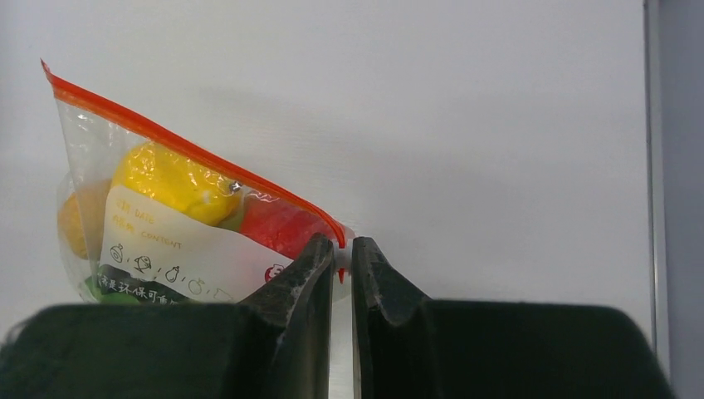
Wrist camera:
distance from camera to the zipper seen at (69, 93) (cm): 19.5
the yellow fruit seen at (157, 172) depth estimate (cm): 18.7
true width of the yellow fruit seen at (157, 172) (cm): 2.6
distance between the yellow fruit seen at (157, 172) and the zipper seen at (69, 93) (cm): 7.0
